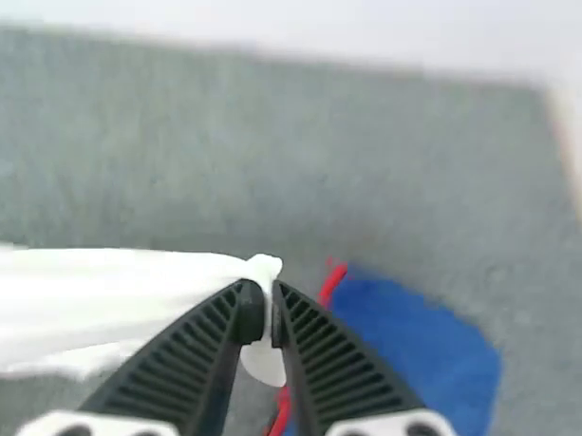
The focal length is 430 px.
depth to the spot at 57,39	43.7 centimetres
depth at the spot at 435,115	51.0 centimetres
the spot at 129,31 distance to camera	45.0 centimetres
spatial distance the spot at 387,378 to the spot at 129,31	46.5 centimetres
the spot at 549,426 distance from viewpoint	39.3 centimetres
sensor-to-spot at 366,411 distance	8.3 centimetres
